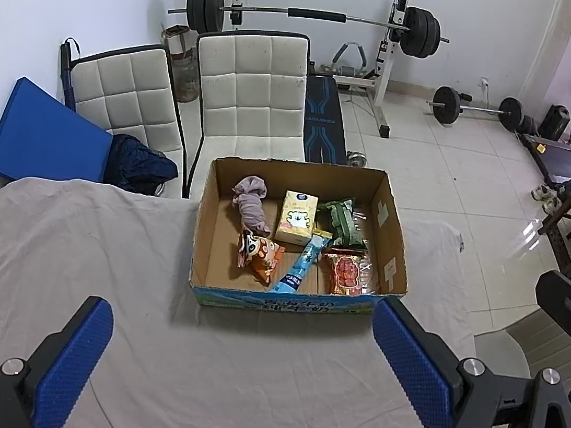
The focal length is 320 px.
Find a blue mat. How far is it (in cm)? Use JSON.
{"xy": [46, 132], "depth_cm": 80.4}
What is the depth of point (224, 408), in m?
0.398
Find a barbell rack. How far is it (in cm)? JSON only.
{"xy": [317, 15], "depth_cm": 147.2}
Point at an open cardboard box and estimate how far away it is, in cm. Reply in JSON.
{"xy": [205, 226], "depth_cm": 55.8}
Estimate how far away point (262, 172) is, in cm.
60.2
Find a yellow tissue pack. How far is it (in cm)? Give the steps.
Location: (296, 217)
Edge pixels: (291, 244), (303, 193)
Span in pixels = √((303 - 291)² + (244 - 193)²) = 52 px
Physical span ≈ 9.6 cm
Depth = focal length · physical span / span in pixels = 320 · 9.6 / 52 = 59.1 cm
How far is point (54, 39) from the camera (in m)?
0.834
